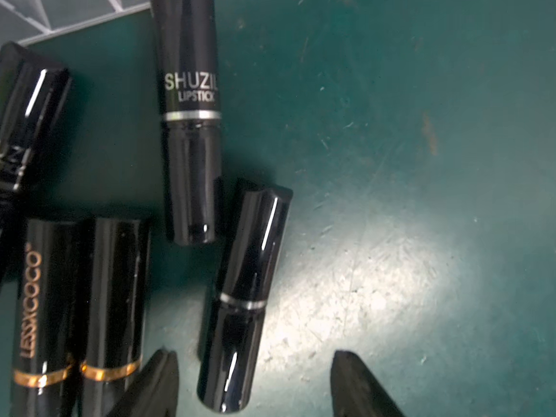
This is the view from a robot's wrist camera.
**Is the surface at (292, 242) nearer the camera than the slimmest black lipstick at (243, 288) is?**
No

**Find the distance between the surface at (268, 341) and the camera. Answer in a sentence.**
The distance between the lens and the surface at (268, 341) is 13.4 centimetres.

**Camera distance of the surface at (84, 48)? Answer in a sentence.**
The estimated depth of the surface at (84, 48) from the camera is 10.0 centimetres.

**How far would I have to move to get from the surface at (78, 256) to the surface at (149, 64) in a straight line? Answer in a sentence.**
The segment joining the surface at (78, 256) and the surface at (149, 64) has a length of 6.4 centimetres.

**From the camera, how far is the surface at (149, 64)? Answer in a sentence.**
In camera coordinates, the surface at (149, 64) has a depth of 10.5 centimetres.

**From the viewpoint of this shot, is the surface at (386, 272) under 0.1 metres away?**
No

